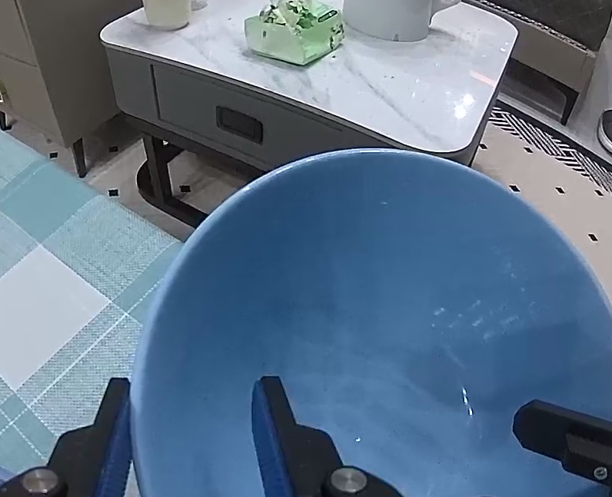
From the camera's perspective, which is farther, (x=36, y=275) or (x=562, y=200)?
(x=562, y=200)

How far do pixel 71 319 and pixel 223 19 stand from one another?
627 millimetres

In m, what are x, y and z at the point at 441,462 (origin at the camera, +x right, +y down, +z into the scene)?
(0.061, 0.088, 0.180)

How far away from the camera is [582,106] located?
1344 mm

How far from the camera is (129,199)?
0.915 metres

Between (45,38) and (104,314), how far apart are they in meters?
0.660

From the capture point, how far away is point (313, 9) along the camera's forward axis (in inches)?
23.98

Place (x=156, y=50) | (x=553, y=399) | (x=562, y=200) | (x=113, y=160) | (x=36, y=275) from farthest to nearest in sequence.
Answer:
(x=562, y=200)
(x=113, y=160)
(x=156, y=50)
(x=36, y=275)
(x=553, y=399)

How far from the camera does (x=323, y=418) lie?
0.603 ft

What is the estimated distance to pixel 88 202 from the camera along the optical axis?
0.300 metres

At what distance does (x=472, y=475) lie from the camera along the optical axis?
6.76 inches

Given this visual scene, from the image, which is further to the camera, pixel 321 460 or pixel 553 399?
pixel 553 399

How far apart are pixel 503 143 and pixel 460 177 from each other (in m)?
1.148

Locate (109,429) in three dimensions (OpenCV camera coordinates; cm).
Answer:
(-4.2, 4.0, 9.1)

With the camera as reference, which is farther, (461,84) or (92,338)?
(461,84)

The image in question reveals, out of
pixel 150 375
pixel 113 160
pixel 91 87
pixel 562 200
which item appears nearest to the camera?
pixel 150 375

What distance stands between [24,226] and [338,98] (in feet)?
1.326

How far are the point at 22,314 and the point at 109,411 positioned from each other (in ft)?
0.608

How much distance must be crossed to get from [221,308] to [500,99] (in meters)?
1.447

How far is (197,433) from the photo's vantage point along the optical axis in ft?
0.433

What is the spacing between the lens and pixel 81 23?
704 mm

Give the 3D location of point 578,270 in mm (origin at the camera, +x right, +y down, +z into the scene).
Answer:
(107, 7, 161)

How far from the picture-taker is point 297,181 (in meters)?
0.162
